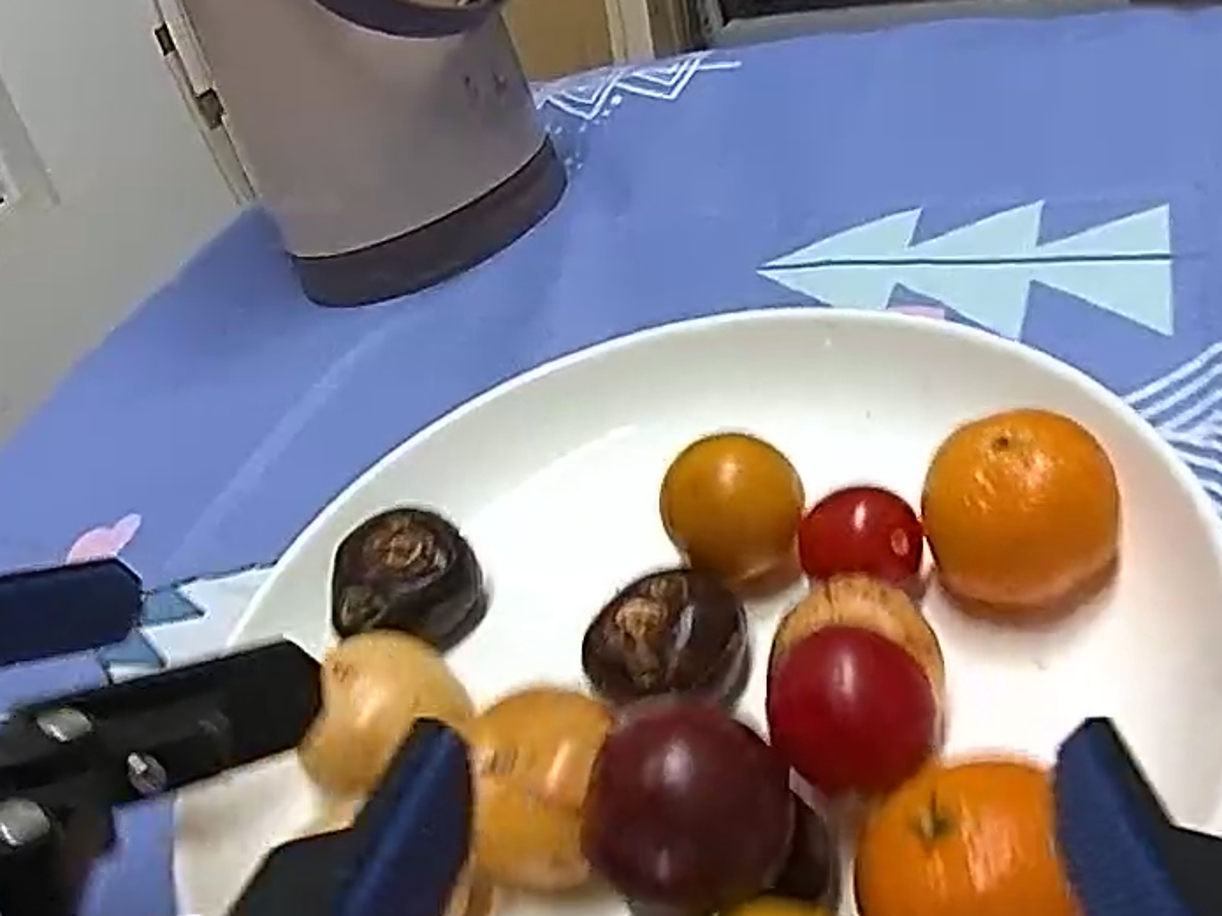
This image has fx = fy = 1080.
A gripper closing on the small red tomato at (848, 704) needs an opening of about 1.2 inches.
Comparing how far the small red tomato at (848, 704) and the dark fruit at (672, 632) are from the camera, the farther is the dark fruit.
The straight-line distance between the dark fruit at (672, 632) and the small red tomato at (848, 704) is 2.8 inches.
